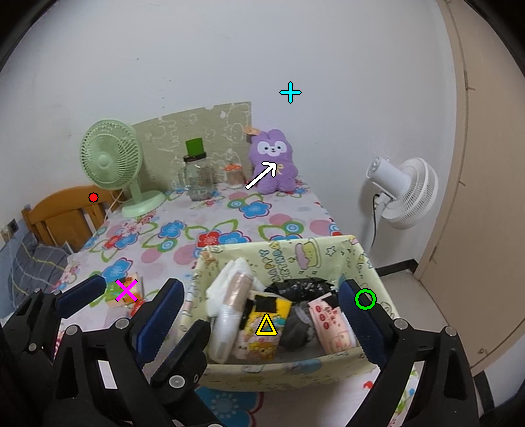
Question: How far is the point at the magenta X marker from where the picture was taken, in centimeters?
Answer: 27.2 cm.

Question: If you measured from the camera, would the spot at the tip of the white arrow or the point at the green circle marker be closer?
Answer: The point at the green circle marker.

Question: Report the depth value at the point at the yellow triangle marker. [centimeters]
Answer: 18.6 cm.

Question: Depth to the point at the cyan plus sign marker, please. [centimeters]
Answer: 56.8 cm.

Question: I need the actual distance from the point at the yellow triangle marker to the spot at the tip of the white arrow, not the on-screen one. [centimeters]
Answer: 47.8 cm.

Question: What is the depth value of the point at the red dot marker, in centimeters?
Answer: 63.8 cm.

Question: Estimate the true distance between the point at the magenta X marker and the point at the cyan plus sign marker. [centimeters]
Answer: 70.6 cm.

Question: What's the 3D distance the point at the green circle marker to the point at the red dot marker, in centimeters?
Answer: 95.5 cm.

